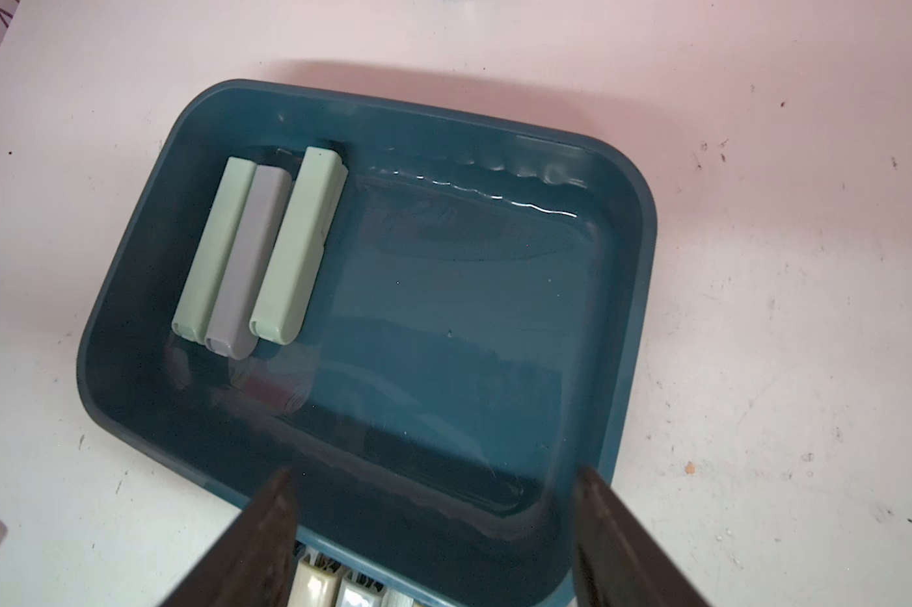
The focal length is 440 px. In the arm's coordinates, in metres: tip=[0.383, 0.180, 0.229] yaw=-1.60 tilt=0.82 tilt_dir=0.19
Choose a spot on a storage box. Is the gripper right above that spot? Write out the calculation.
Storage box: at (632, 205)
Going straight down, the gripper lands at: (512, 433)
Error right in the picture ≈ 0.079 m
Error up in the picture ≈ 0.120 m
Picture right, in the arm's axes = (cos(yaw), sin(yaw)) = (cos(-1.60), sin(-1.60)) = (-0.029, -1.000)
Picture up, in the arm's axes = (-sin(yaw), cos(yaw)) = (1.000, -0.029)
Move = error right × picture right + error up × picture up = 0.079 × (-0.029, -1.000) + 0.120 × (1.000, -0.029) = (0.118, -0.082) m
New position = tip + move = (0.383, 0.180) + (0.118, -0.082) = (0.501, 0.098) m
Distance to move = √(0.118² + (-0.082)²) = 0.144 m
Lined up (within 0.02 m)? 0.144 ≥ 0.02, so no
